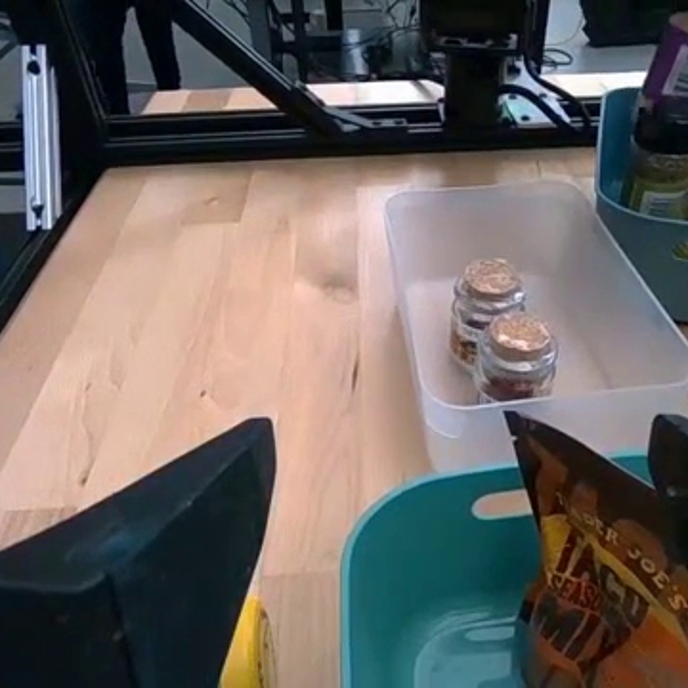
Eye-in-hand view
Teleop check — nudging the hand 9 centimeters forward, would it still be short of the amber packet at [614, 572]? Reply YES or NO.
NO
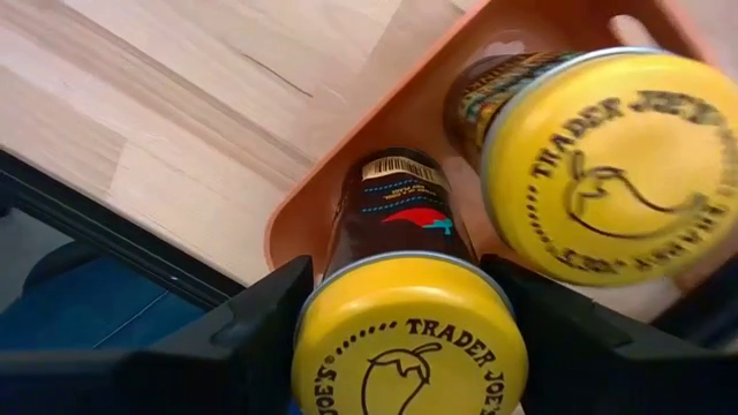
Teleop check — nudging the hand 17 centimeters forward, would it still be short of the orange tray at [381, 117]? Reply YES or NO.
NO
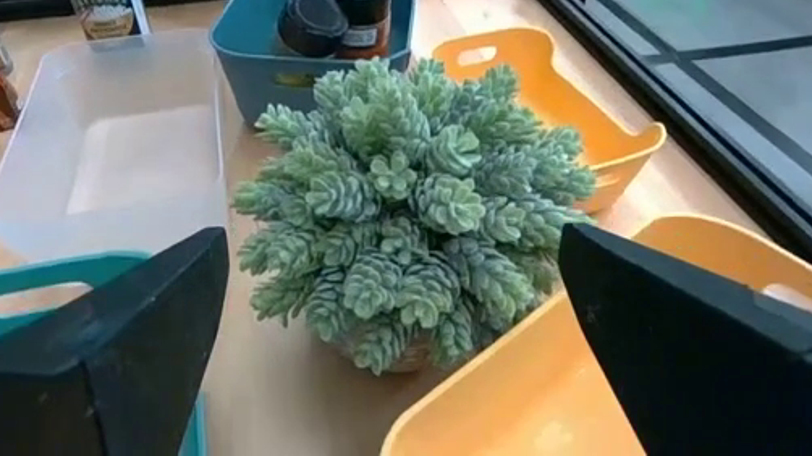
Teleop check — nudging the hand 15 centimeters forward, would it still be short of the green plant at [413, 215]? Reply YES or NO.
NO
